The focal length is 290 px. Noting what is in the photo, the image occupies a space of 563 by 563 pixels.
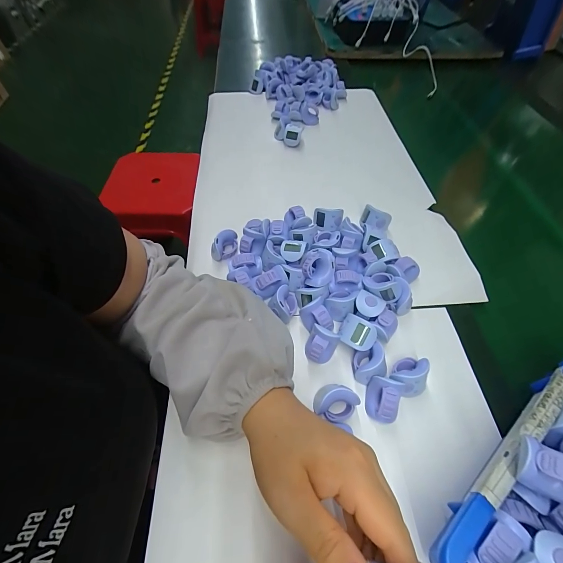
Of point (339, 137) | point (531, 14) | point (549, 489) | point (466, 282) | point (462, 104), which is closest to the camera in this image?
point (549, 489)

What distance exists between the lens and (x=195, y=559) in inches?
8.68

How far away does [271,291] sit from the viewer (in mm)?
342

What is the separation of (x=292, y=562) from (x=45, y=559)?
162 mm

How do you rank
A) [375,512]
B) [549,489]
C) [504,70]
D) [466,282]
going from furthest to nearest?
[504,70] → [466,282] → [549,489] → [375,512]

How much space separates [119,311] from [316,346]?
18.3 centimetres

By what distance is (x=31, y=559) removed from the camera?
0.15m

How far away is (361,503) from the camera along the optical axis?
155mm

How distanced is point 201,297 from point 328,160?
0.56m

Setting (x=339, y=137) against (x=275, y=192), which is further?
(x=275, y=192)

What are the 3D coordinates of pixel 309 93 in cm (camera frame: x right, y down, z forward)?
(5.7, -38.4, 58.9)

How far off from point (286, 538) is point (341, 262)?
0.26 meters

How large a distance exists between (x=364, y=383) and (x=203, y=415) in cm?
16.0

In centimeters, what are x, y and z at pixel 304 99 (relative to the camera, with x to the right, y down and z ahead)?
(4.6, -37.2, 59.1)

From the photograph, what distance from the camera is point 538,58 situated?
756 mm

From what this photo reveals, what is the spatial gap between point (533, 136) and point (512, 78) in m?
0.61

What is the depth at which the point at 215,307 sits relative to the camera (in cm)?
25.9

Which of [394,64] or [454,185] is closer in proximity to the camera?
[394,64]

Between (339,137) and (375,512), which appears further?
(339,137)

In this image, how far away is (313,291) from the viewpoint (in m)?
0.32

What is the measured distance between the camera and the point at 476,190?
1.55 meters

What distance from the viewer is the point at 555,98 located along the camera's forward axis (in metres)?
1.10

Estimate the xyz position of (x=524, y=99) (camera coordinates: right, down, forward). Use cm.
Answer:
(96.5, -72.2, 114.9)
